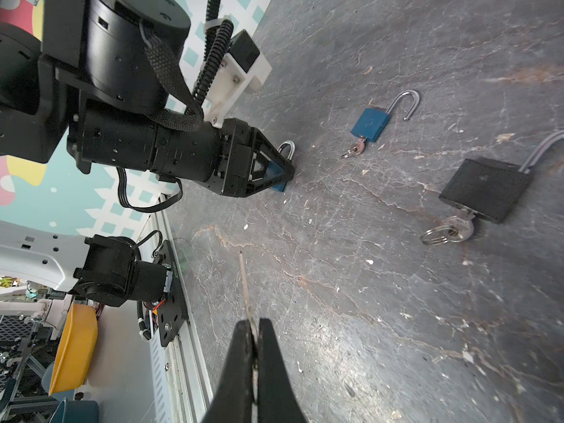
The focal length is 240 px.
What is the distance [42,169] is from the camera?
18.98 inches

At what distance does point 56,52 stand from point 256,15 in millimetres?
609

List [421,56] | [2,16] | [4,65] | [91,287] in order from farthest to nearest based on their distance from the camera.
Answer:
[2,16] → [91,287] → [421,56] → [4,65]

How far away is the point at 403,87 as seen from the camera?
225 millimetres

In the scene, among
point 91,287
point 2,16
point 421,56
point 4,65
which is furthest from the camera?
point 2,16

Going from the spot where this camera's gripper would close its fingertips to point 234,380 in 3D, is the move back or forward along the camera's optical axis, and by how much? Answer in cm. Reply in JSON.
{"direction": "back", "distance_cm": 3.0}

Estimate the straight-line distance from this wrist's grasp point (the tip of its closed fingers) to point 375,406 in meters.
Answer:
0.124

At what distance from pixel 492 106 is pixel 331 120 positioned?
0.443 ft

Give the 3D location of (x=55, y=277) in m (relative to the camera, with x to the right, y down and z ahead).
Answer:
(-0.298, 0.081, 0.280)

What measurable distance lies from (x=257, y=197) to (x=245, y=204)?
0.026m

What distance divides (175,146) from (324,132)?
0.545ft

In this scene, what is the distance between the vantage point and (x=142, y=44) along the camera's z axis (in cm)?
12.5

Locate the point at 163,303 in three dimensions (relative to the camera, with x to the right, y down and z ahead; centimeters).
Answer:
(-21.2, 15.2, 40.1)

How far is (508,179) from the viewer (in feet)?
0.496

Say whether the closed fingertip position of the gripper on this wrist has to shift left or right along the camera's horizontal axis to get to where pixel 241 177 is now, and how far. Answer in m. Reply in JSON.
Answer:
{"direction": "left", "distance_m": 0.028}

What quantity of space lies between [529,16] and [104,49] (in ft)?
0.908

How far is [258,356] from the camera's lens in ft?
0.247

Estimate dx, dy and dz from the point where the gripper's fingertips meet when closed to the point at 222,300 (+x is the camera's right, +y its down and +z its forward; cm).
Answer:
(-6.8, 6.2, 21.3)

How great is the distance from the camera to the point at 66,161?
1.641ft

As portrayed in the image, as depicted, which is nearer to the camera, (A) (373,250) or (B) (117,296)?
(A) (373,250)

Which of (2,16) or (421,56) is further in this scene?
(2,16)

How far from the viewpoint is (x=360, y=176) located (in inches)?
8.95

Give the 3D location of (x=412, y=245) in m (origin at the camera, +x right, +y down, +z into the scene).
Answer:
(0.092, 0.022, 0.182)

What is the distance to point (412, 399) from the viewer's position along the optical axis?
0.515ft

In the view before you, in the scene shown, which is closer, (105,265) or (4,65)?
(4,65)

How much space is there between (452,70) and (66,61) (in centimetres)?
27.5

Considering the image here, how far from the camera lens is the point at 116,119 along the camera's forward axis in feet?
0.521
